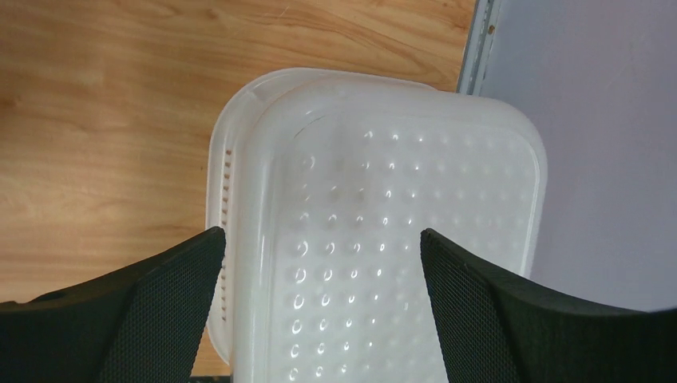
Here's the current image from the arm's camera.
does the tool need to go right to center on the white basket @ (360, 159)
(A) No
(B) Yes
B
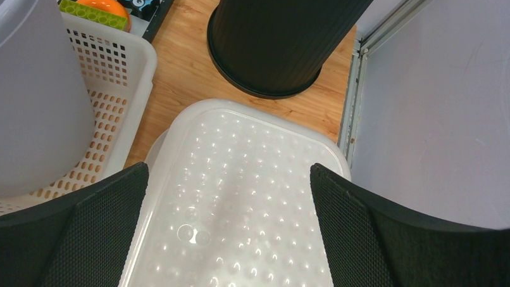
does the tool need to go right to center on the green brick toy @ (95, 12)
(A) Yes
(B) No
B
